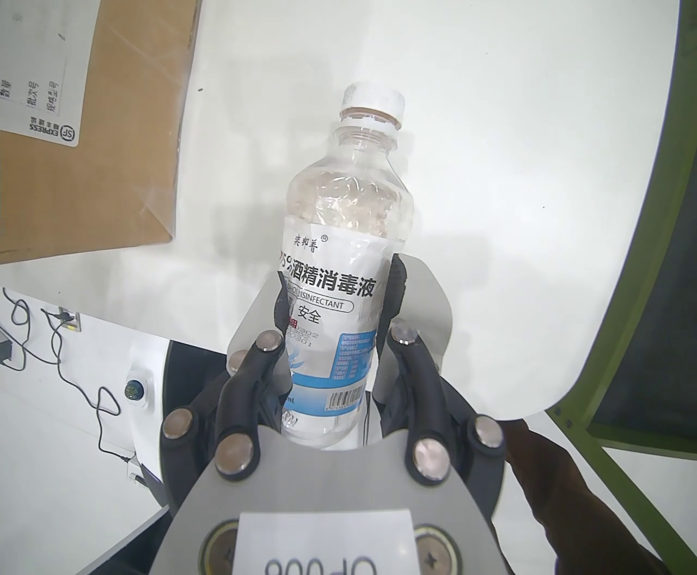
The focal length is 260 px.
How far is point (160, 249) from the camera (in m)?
0.20
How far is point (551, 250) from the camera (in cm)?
15.1
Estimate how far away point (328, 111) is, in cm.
15.8
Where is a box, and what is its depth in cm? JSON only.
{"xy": [105, 192], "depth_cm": 13.9}
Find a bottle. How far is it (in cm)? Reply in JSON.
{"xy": [349, 214], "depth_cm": 10.7}
